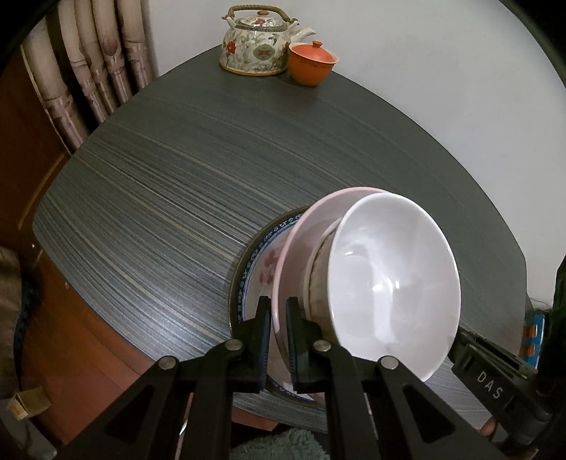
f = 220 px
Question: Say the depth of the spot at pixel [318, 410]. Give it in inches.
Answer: 6.5 inches.

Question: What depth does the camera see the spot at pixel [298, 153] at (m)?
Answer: 0.252 meters.

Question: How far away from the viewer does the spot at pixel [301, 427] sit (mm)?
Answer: 157 millimeters.

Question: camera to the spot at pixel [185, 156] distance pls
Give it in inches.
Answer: 8.7 inches.

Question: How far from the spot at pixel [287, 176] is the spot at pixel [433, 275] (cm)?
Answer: 17.8 centimeters.

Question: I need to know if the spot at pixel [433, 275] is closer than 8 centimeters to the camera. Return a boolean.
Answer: False

